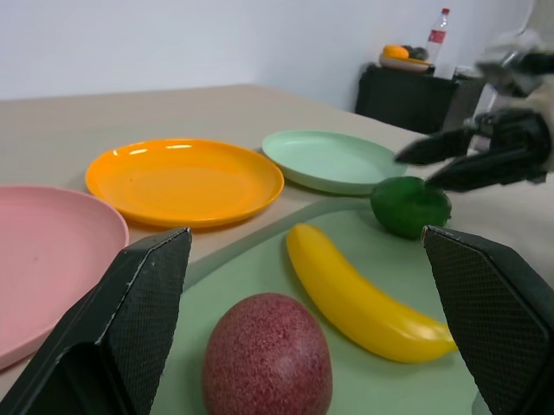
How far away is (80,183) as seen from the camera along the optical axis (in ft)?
1.149

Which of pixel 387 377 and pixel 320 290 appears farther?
pixel 320 290

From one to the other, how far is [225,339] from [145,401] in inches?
2.78

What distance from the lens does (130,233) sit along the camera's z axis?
0.911 feet

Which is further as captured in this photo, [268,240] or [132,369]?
[268,240]

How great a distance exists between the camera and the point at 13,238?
0.834ft

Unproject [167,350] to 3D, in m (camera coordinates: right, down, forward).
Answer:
(-0.027, 0.035, 0.083)

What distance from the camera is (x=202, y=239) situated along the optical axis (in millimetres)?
284

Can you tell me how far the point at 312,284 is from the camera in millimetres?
221

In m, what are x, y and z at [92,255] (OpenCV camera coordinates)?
(-0.131, 0.033, 0.239)

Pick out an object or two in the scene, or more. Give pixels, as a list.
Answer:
- dark cabinet (408, 91)

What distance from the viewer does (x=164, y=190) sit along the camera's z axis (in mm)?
349

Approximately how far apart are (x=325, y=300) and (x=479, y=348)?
138 mm

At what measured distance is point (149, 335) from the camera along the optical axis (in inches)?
2.81

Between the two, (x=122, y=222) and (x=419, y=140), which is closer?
(x=122, y=222)

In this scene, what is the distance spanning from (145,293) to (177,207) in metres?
0.262

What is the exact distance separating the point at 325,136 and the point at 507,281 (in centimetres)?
49.1

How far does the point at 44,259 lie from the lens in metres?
0.237
